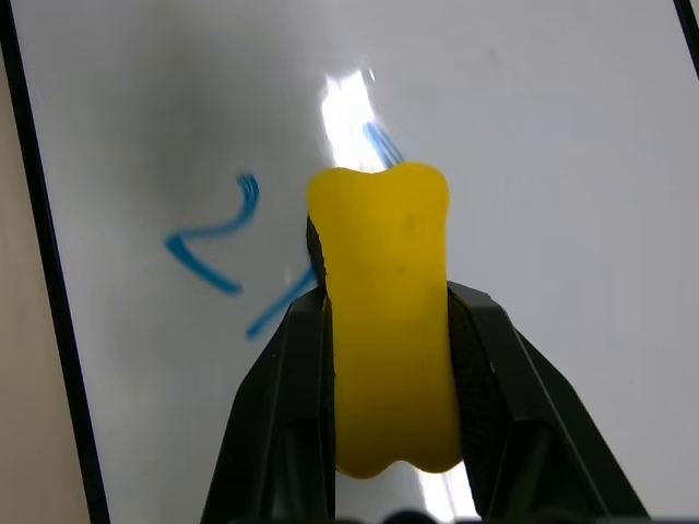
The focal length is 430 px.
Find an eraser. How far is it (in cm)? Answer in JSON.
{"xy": [387, 329], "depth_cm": 8.4}
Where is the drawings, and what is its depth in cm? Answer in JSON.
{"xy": [202, 265], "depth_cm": 12.3}
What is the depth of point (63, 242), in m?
0.118
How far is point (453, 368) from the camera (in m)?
0.084
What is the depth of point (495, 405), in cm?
6.5
